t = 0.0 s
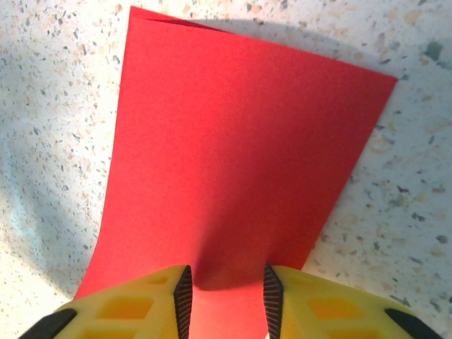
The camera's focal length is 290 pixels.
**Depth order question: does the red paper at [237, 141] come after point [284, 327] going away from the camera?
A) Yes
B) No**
A)

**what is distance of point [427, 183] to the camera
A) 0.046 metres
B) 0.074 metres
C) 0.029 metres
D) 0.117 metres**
B)

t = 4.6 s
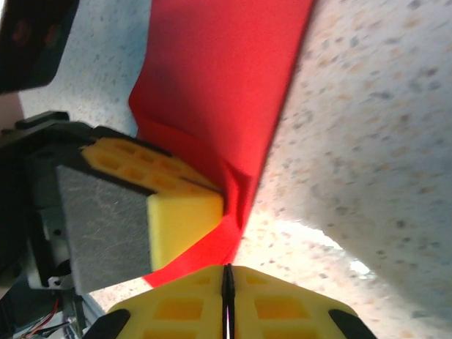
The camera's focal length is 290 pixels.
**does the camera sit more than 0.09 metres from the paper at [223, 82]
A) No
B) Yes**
B)

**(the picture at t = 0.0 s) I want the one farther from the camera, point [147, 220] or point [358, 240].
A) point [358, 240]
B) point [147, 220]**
B)

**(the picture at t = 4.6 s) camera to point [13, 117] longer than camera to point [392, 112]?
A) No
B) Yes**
B)

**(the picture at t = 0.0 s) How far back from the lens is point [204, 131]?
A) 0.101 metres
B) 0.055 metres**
A)

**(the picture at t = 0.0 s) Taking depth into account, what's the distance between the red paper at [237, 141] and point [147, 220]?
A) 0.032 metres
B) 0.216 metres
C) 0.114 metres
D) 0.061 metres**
D)

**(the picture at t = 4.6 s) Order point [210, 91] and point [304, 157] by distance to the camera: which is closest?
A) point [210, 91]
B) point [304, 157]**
B)

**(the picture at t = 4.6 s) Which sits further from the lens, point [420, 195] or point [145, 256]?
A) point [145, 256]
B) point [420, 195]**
A)

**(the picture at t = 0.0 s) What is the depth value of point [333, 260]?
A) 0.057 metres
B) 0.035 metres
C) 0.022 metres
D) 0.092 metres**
D)

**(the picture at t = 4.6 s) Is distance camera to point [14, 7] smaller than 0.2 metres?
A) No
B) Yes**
B)

